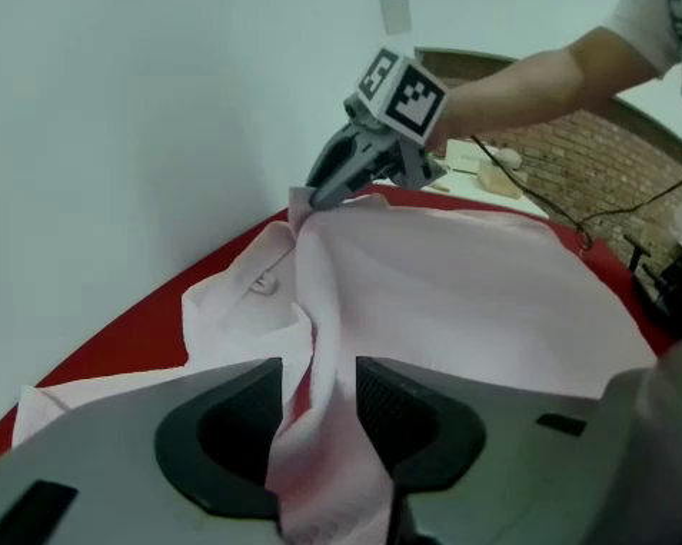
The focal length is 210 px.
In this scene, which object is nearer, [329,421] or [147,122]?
[329,421]

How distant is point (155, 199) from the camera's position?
0.18 m

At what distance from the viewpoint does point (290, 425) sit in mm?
115

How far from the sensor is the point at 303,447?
0.10m

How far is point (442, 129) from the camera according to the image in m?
0.21

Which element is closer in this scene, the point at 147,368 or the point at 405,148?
the point at 147,368

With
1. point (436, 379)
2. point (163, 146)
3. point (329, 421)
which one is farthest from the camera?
point (163, 146)

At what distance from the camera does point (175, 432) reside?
1.48 inches

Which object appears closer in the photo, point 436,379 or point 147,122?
point 436,379

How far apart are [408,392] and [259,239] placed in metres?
0.26

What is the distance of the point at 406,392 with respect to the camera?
67 millimetres

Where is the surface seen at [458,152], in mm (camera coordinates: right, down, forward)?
(499, -487, 776)

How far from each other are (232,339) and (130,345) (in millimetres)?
109

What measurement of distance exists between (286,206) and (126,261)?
1.017ft

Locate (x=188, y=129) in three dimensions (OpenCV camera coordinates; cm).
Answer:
(-17.9, -16.9, 18.6)

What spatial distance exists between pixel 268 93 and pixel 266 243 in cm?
26.4

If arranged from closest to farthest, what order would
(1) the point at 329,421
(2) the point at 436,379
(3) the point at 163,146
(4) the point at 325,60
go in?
(2) the point at 436,379 < (1) the point at 329,421 < (3) the point at 163,146 < (4) the point at 325,60

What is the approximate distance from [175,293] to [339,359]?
0.640 ft

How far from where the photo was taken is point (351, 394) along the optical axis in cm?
13.6

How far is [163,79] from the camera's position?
5.20 inches

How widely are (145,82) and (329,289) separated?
294 mm

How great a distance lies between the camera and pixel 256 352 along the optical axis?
0.14 metres

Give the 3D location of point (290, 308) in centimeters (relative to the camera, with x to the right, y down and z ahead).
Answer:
(-4.7, 3.4, 19.9)
